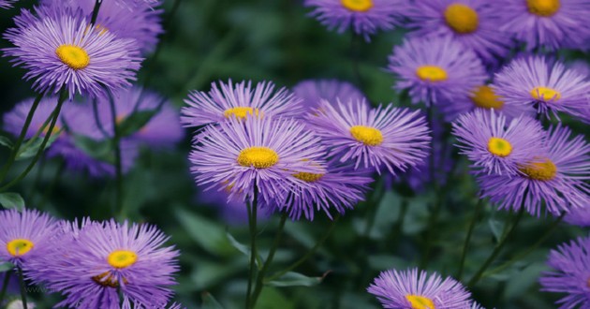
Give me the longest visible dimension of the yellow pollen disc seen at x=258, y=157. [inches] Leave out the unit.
0.6

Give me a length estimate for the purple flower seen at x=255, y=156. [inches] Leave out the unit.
1.9

